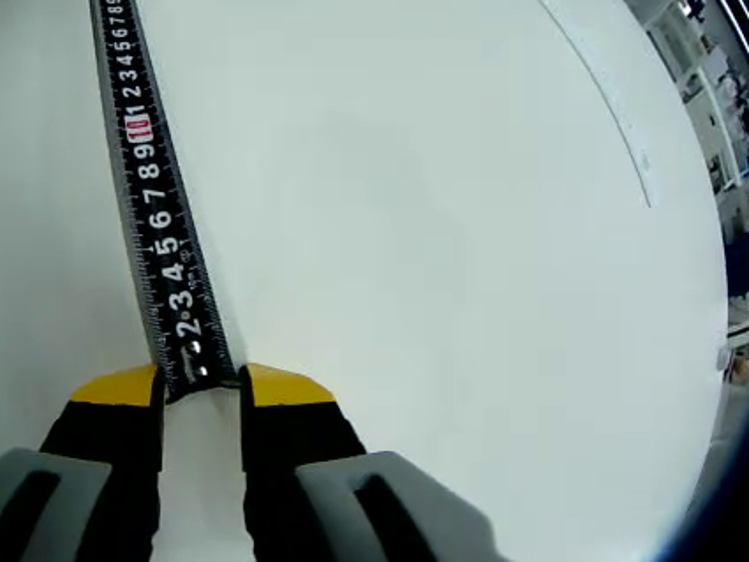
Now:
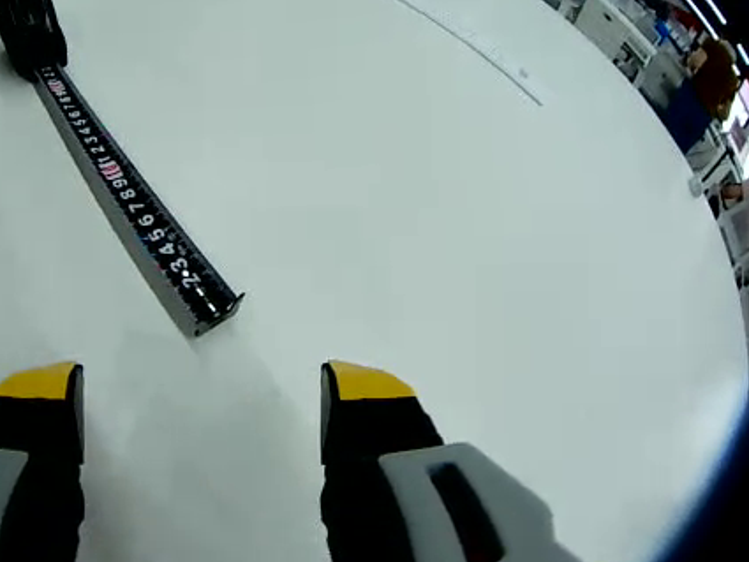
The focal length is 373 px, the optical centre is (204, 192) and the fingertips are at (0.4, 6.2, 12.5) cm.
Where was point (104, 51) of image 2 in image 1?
out of view
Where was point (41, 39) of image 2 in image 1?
out of view
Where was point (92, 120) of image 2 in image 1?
[139, 47]
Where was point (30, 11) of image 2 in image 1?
out of view
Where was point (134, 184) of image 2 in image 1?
[162, 159]
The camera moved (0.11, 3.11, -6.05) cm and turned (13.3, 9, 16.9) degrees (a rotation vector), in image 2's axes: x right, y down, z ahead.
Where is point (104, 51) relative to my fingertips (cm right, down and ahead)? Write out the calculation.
In image 1: out of view, so can't triangulate
Depth: about 29.4 cm
Right of the camera: about -8.5 cm
Down from the camera: about -11.9 cm
Offset = (right, down, depth) - fingertips = (-8.5, -11.9, 29.4) - (0.4, 6.2, 12.5) = (-8.9, -18.1, 16.9) cm
Between the fingers? no
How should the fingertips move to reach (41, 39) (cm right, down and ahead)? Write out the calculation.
In image 1: out of view, so can't triangulate
Depth: about 25.4 cm
Right of the camera: about -12.7 cm
Down from the camera: about -11.9 cm
Offset = (right, down, depth) - fingertips = (-12.7, -11.9, 25.4) - (0.4, 6.2, 12.5) = (-13.1, -18.1, 12.9) cm
Between the fingers? no
